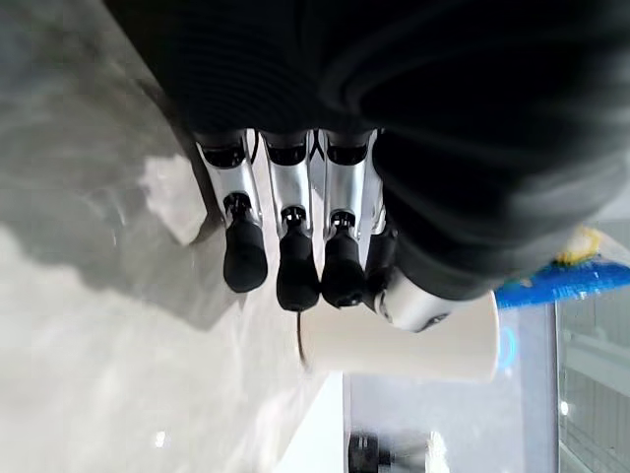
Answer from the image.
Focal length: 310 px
[INFO] the spot at 95,237 observed depth: 85 millimetres
[INFO] the spot at 171,254 depth from viewpoint: 113 millimetres
[INFO] closer one (the spot at 371,361, the spot at 76,63): The spot at 76,63
[INFO] lens-to-spot at 136,68 distance: 97 millimetres
[INFO] the spot at 154,260 depth value: 105 millimetres
[INFO] estimated depth of the spot at 253,78: 65 millimetres
[INFO] Euclidean distance the spot at 95,237 to the spot at 171,254: 29 millimetres
